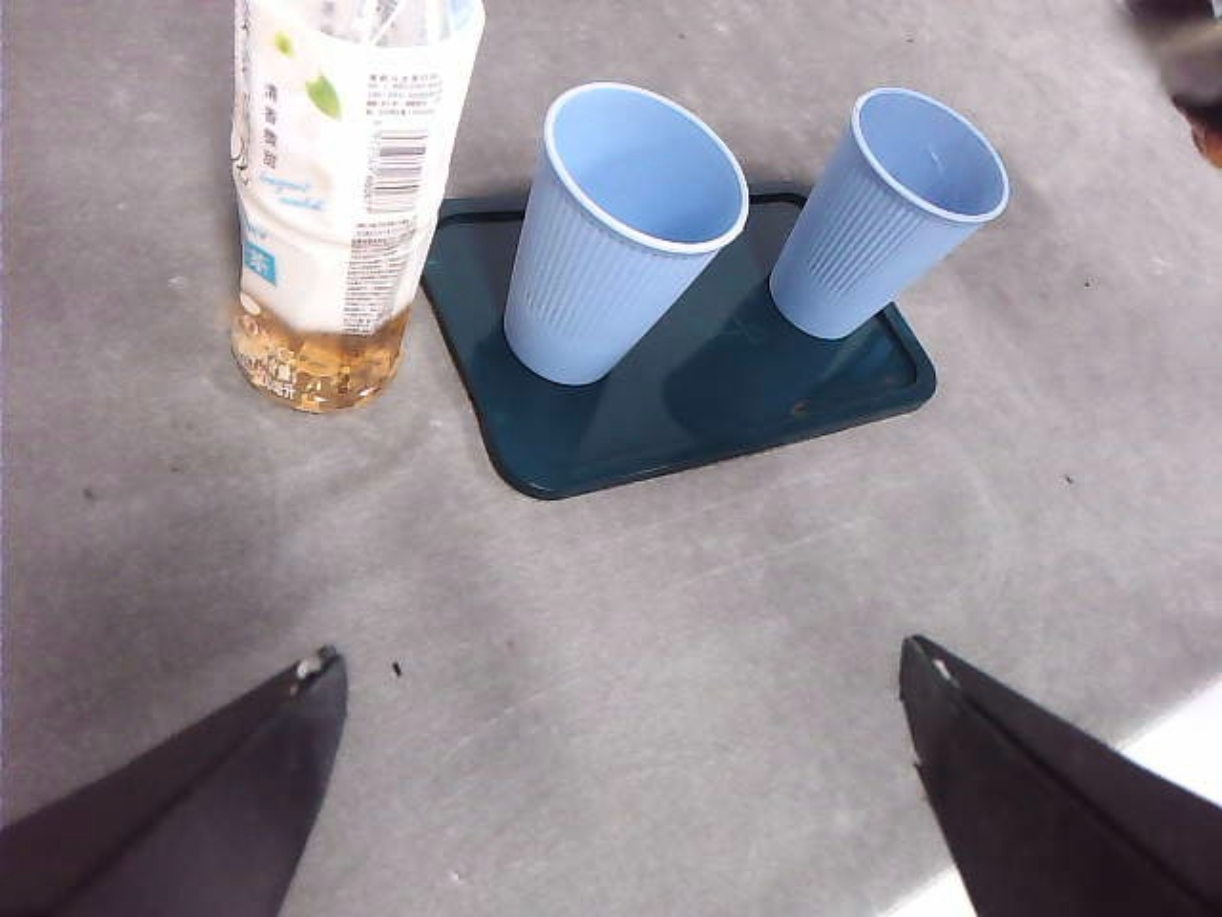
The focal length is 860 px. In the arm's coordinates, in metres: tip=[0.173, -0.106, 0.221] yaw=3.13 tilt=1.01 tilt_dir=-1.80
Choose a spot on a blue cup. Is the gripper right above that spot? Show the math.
Blue cup: pixel (909, 195)
Spot straight below the gripper: (429, 897)
Offset right in the picture ≈ 0.158 m
Offset up in the picture ≈ 0.267 m
Picture right, in the arm's axes = (cos(yaw), sin(yaw)) = (cos(3.13), sin(3.13)) = (-1.000, 0.012)
Picture up, in the arm's axes = (-sin(yaw), cos(yaw)) = (-0.012, -1.000)
Move = offset right × picture right + offset up × picture up = 0.158 × (-1.000, 0.012) + 0.267 × (-0.012, -1.000) = (-0.161, -0.265) m
New position = tip + move = (0.173, -0.106) + (-0.161, -0.265) = (0.012, -0.371) m
Length of the move = √((-0.161)² + (-0.265)²) = 0.310 m
Lined up (within 0.02 m)? 0.310 ≥ 0.02, so no
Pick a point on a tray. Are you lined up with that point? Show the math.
Tray: pixel (722, 383)
Spot straight below the gripper: (429, 897)
Offset right in the picture ≈ 0.112 m
Offset up in the picture ≈ 0.232 m
Picture right, in the arm's axes = (cos(yaw), sin(yaw)) = (cos(3.13), sin(3.13)) = (-1.000, 0.012)
Picture up, in the arm's axes = (-sin(yaw), cos(yaw)) = (-0.012, -1.000)
Move = offset right × picture right + offset up × picture up = 0.112 × (-1.000, 0.012) + 0.232 × (-0.012, -1.000) = (-0.115, -0.231) m
New position = tip + move = (0.173, -0.106) + (-0.115, -0.231) = (0.058, -0.337) m
Length of the move = √((-0.115)² + (-0.231)²) = 0.258 m
Lined up (within 0.02 m)? 0.258 ≥ 0.02, so no
